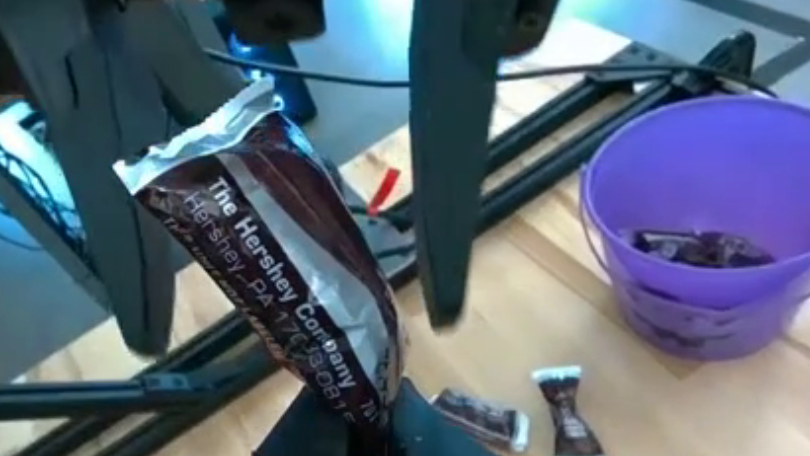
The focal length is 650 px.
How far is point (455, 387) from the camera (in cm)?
48.2
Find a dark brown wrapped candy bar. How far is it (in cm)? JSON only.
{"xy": [275, 249], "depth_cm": 8.2}
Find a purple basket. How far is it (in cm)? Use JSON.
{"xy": [729, 220], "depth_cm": 46.3}
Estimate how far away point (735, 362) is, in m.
0.419
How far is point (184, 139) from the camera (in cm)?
8.2
